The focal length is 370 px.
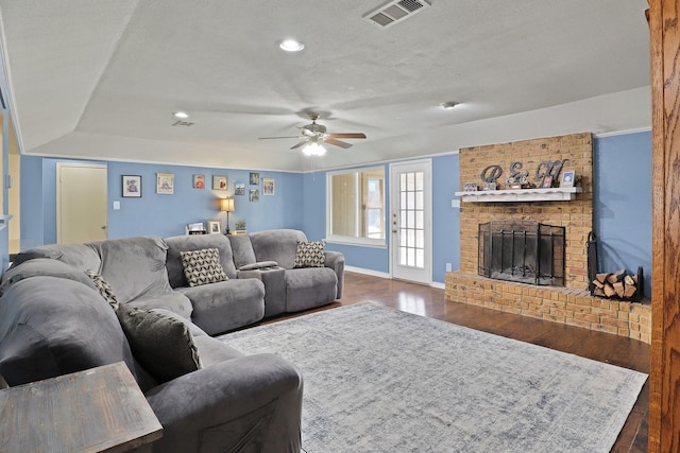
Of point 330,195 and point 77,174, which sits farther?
point 330,195

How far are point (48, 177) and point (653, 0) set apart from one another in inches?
279

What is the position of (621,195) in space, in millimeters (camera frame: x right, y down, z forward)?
(3021, -331, 4023)

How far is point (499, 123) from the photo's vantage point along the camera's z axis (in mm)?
4762

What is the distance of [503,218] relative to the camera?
4902 mm

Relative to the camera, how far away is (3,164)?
2928 mm

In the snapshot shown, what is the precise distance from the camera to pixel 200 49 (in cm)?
268

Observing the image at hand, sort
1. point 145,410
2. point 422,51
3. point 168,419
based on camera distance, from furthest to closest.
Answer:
point 422,51, point 168,419, point 145,410

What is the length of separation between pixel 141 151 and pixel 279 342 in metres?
4.46

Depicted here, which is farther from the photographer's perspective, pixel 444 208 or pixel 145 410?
pixel 444 208

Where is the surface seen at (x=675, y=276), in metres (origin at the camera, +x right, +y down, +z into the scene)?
(0.72, 0.11, 0.81)

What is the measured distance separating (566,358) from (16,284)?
3.65m

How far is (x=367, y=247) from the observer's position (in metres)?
7.05

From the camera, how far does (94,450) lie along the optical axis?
28.5 inches

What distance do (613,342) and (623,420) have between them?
1583 mm

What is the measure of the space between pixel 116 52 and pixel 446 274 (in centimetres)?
441

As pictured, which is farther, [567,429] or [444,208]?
[444,208]

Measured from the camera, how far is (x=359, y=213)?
7.24 metres

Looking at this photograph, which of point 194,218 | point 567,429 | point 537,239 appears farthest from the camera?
point 194,218

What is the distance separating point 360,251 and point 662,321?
6.38 metres

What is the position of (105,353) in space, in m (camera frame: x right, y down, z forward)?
(-0.77, 0.42, 1.24)

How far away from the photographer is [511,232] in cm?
481

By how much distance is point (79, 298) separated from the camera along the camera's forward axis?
145 centimetres
